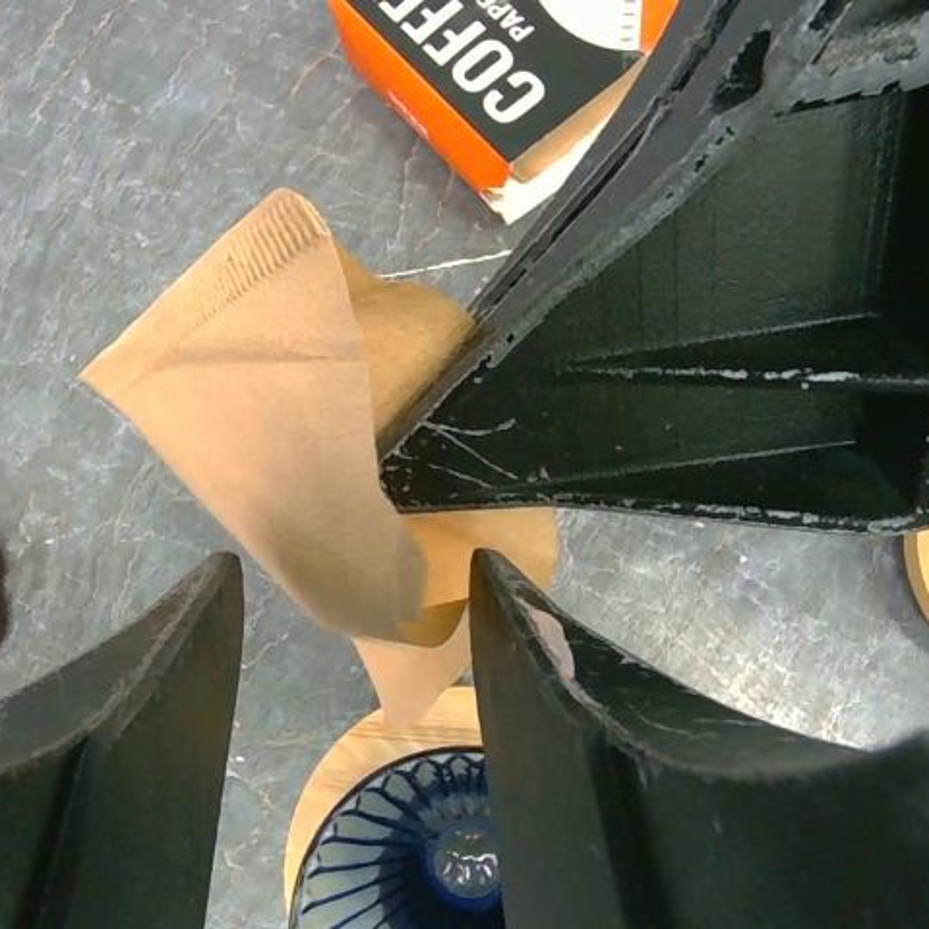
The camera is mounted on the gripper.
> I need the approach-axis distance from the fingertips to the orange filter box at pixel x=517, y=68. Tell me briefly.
Approximately 290 millimeters.
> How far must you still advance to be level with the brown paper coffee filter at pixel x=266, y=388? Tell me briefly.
About 10 millimeters, forward only.
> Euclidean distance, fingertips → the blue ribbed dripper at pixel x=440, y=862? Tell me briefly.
Close to 180 millimeters.
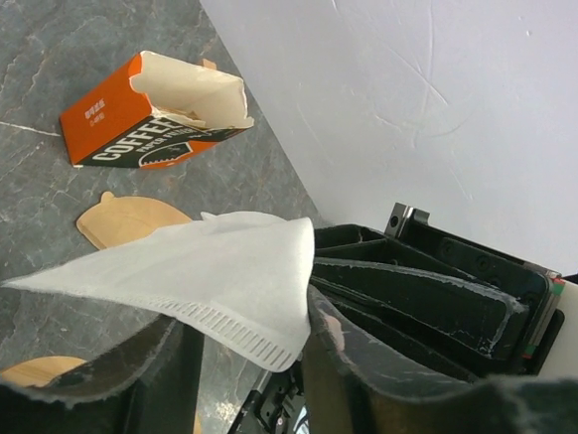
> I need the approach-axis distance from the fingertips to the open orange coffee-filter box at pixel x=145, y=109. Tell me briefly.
Approximately 217 millimeters.
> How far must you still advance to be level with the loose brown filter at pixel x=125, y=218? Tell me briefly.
About 226 millimeters, forward only.
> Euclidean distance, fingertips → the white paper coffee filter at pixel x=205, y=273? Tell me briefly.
Close to 17 millimeters.
